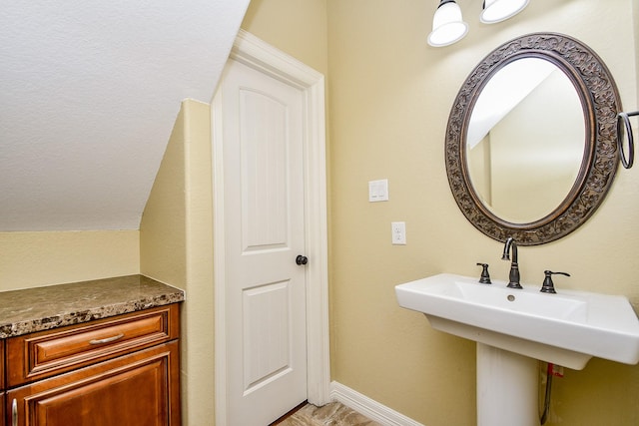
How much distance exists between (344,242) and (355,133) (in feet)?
2.25

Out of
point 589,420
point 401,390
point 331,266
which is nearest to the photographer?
point 589,420

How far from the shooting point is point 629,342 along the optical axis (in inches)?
27.6

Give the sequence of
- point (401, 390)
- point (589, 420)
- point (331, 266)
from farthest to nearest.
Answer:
1. point (331, 266)
2. point (401, 390)
3. point (589, 420)

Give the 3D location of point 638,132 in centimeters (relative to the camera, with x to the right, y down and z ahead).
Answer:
(108, -27, 100)

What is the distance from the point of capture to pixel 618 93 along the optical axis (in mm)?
1012

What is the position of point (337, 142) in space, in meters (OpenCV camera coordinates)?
(0.12, -0.46, 1.91)

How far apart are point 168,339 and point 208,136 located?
90cm

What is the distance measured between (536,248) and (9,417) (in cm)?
188

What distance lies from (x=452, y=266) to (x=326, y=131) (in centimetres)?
112

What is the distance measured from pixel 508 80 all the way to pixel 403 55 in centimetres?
56

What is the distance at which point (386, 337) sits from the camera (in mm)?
1667

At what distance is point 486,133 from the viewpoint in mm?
1309

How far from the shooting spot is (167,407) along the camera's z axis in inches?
48.3

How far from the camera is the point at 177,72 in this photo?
3.97ft

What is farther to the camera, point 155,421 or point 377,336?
point 377,336

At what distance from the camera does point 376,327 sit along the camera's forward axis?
171 cm

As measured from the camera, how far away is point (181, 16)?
110cm

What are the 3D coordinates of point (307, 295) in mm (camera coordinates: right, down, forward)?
(-79, 524, 1866)

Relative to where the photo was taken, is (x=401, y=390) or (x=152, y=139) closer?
(x=152, y=139)

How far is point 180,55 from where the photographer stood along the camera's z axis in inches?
46.6

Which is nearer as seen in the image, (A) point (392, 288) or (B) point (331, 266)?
(A) point (392, 288)

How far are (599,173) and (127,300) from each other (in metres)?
1.79
